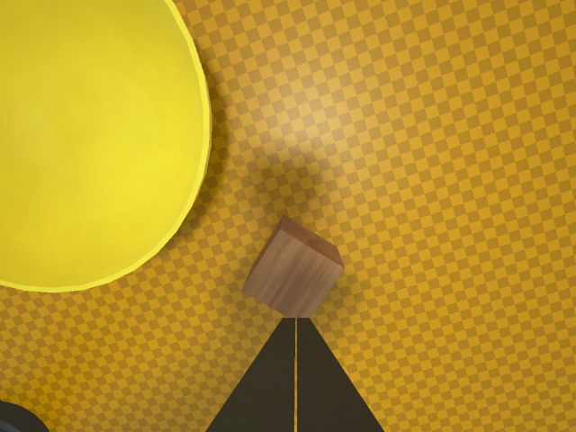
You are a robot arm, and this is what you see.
distance from camera to the bowl at (95,138) - 23.9cm
direct distance the block at (293,270)–the bowl at (95,138) - 17.4cm
closer: the spot at pixel (305,158) or the block at (293,270) - The block at (293,270)
